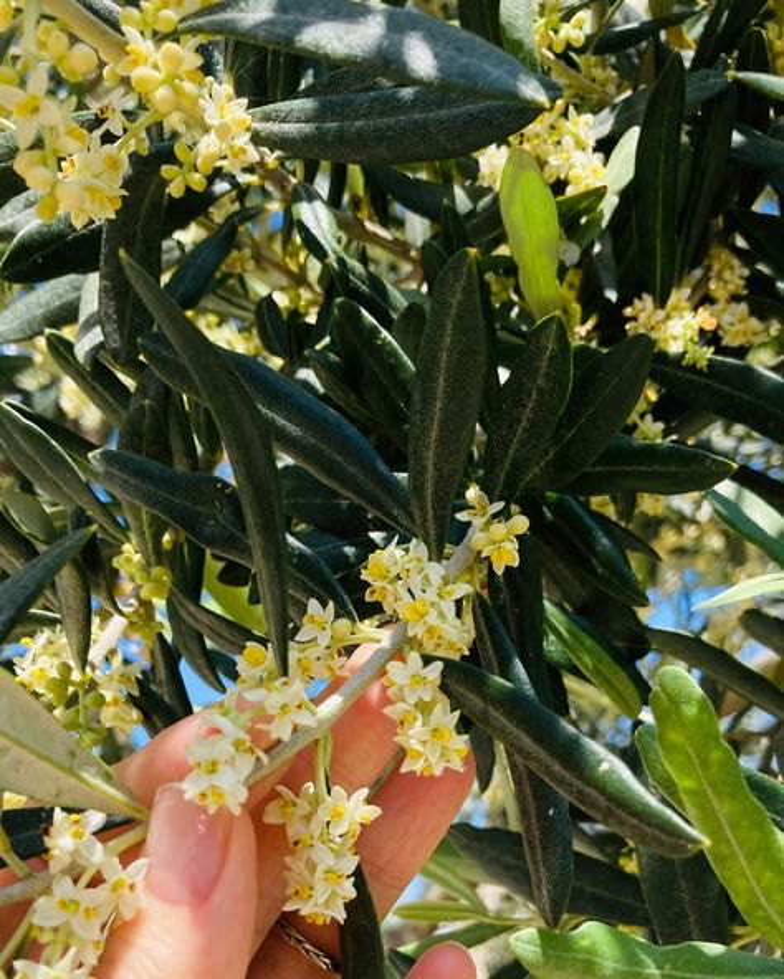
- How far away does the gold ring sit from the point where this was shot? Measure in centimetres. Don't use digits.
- twenty-nine centimetres
